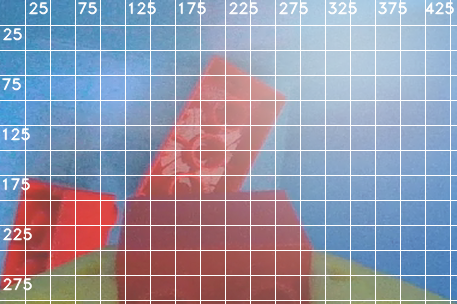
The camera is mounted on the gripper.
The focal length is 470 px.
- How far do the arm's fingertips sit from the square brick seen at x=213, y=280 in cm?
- My estimate: 1.9 centimeters.
